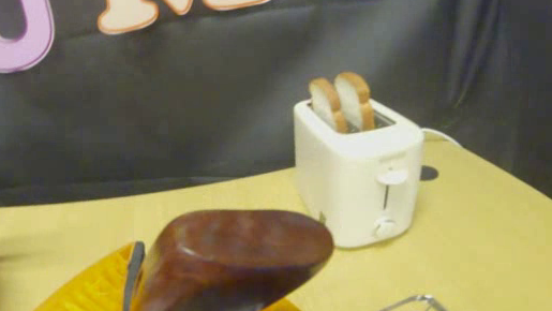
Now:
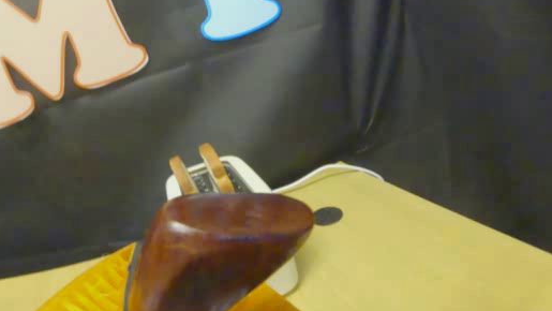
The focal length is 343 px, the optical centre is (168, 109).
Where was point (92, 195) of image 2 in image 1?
[195, 121]
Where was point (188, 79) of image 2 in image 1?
[310, 21]
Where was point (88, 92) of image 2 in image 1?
[213, 13]
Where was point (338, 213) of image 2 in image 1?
[435, 173]
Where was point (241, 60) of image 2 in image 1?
[362, 13]
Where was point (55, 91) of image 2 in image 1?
[181, 6]
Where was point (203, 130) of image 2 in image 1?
[319, 70]
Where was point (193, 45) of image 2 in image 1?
out of view
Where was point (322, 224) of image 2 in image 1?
[423, 180]
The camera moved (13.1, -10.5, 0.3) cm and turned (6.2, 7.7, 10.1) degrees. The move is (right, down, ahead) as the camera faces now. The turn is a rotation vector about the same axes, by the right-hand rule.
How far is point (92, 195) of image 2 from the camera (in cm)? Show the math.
In image 1: (195, 121)
Lens distortion: too large to triangulate
Depth ≈ 68.8 cm
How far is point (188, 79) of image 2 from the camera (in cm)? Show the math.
In image 1: (310, 21)
Lens distortion: too large to triangulate
Depth ≈ 67.0 cm
